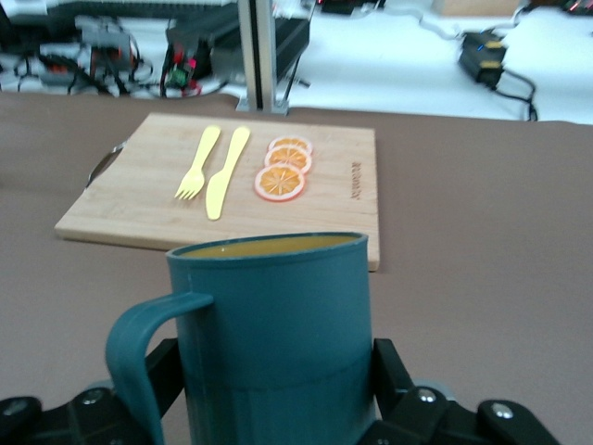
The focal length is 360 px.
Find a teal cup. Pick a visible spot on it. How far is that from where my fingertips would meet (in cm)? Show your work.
Where the fingertips would meet: pixel (276, 362), depth ≈ 16.4 cm
Teal cup: pixel (271, 311), depth ≈ 10.7 cm
Ahead = object depth − fingertip depth = 10.7 − 16.4 = -5.7 cm
Right of the fingertips ≈ 0.2 cm
Down from the fingertips ≈ -3.7 cm
Total distance = √(ahead² + right² + down²) = √((-5.7)² + 0.2² + (-3.7)²) = 6.8 cm
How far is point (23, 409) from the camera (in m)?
0.099
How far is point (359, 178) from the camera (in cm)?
41.8
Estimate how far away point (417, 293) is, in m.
0.324
